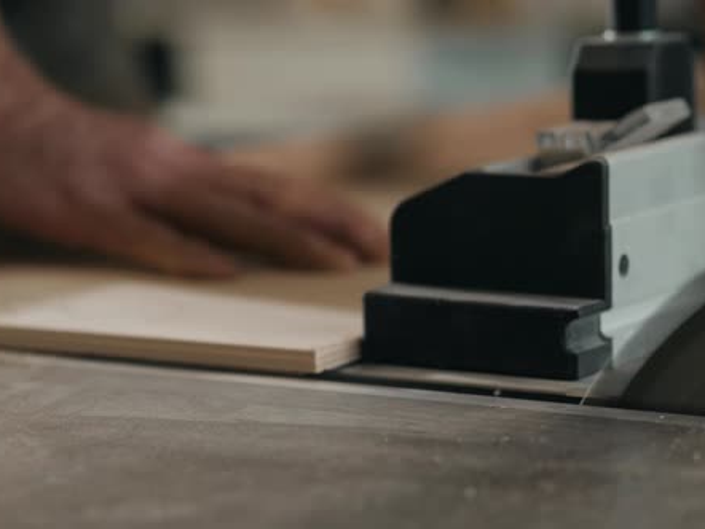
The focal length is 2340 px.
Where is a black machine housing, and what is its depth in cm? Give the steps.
Location: (500, 276)
Edge pixels: (366, 327), (608, 235)
Span in the image = √((608 - 366)² + (327 - 235)²) = 259 px
Real span ≈ 9.5 cm
Depth = focal length · real span / span in the image = 2340 · 9.5 / 259 = 85.8 cm
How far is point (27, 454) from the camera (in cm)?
77.2
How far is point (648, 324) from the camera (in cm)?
87.0
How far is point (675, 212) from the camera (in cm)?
89.4
